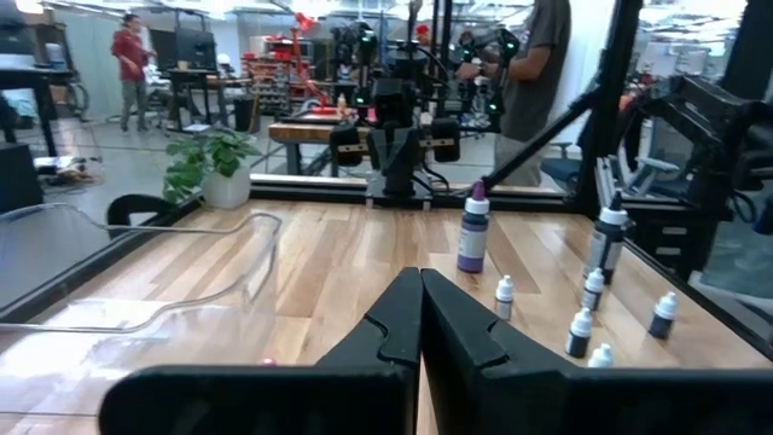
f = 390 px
If the hand keeps moving straight where it points, how far until the fingertips are level with the white-capped bottle located at (505, 289)? Give it in meters. Return JSON. -> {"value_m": 0.275}
Is the white-capped bottle located at (505, 289) on the gripper's right or left side? Return JSON. -> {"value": "right"}
